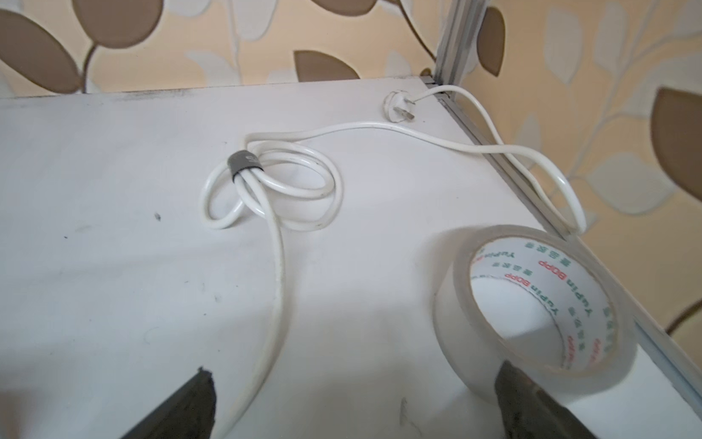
Note to self: check how much farther point (354, 169) is from the camera than the tape roll at (535, 310). A rough figure will do. Answer: 9cm
Give me the range from the camera to point (441, 171). A rough figure will do. Answer: 30cm
the camera and point (283, 298) more than 25cm apart? True or false? Answer: false
Which of the two, point (70, 407) or point (169, 132), is further from the camera? Answer: point (169, 132)
